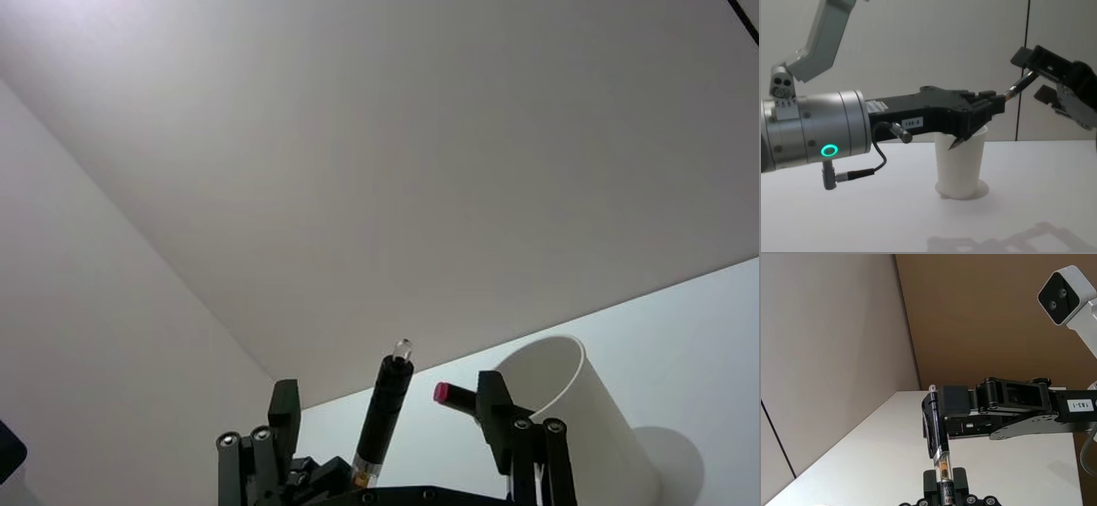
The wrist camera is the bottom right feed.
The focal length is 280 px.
### Need depth of the point at (x=889, y=286) from the camera. Roughly is fine.
0.86m

### Find the distance between the point at (x=1095, y=281) and the camera. Roughly is fine.
0.67m

### How far away does the brown board at (x=1002, y=306) sit from the point where this was shot? Roughly is fine.
0.78m

### Using depth, how far is the point at (x=889, y=286) from the brown board at (x=1002, y=306)? Roughly is fine.
0.35m

### Depth estimate for the point at (x=880, y=374), please. Roughly is fine.
0.82m

### Need depth of the point at (x=761, y=437) from the camera. Roughly is fine.
0.48m

